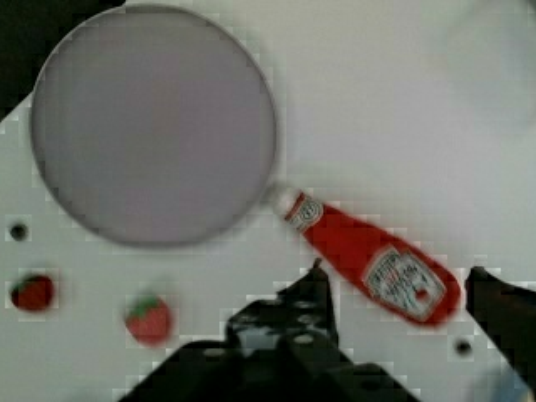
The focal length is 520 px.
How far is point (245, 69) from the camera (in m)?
0.52
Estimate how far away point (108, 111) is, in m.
0.51
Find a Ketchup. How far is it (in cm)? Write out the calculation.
Pixel: (369, 258)
Edge pixels: (357, 287), (387, 233)
Apparent size = √((387 - 357)² + (287 - 233)²) = 62 px
Physical size ≈ 6.0 cm
Distance = focal length × physical size / apparent size = 520 × 6.0 / 62 = 50.3 cm
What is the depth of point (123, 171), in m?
0.52
